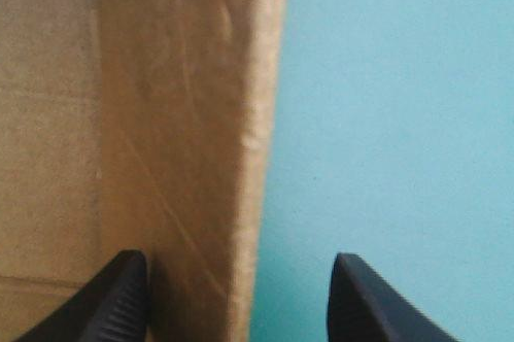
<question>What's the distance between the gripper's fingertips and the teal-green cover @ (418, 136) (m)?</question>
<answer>Close to 0.136m.</answer>
